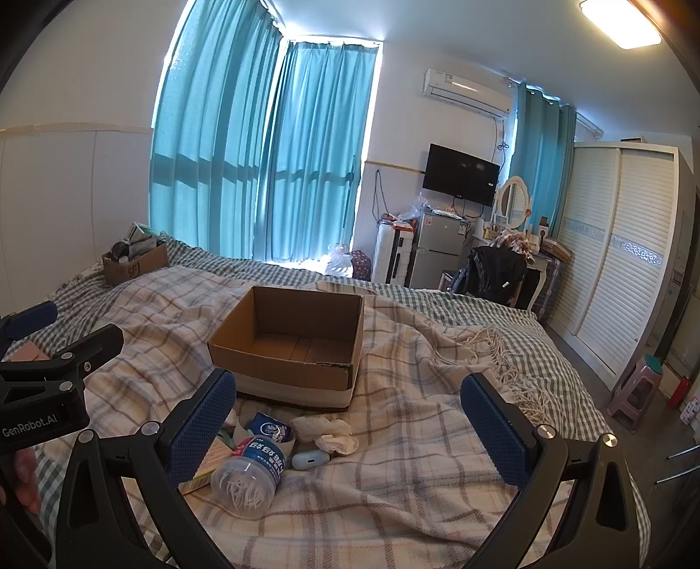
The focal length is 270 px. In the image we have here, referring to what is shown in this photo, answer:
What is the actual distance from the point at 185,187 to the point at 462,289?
5.599 ft

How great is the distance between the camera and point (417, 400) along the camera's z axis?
0.36m

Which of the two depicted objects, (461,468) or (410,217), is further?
(410,217)

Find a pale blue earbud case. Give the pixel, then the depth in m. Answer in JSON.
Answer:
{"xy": [309, 459], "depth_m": 0.281}

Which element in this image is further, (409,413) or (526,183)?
(526,183)

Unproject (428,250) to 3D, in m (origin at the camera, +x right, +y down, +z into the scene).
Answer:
(0.654, -0.356, 2.143)

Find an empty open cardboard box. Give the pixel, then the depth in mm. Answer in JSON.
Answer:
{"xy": [288, 345], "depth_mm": 525}

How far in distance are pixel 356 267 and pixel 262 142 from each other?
1.46 metres

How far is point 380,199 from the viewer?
2382 millimetres

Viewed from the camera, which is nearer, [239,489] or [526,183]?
[239,489]

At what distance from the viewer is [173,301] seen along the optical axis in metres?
0.54

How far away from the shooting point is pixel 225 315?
533mm

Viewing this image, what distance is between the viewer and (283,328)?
0.54 m

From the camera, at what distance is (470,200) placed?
226.7 centimetres

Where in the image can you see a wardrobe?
(624, 258)

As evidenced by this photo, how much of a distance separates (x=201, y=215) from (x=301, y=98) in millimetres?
1619

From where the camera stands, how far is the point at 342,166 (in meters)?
2.37

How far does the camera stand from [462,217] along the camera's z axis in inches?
89.01

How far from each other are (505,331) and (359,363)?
1.248 feet

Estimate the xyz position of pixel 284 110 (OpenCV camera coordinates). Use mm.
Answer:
(-626, -1757, 2097)

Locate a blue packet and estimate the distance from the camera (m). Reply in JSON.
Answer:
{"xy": [268, 430], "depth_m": 0.312}
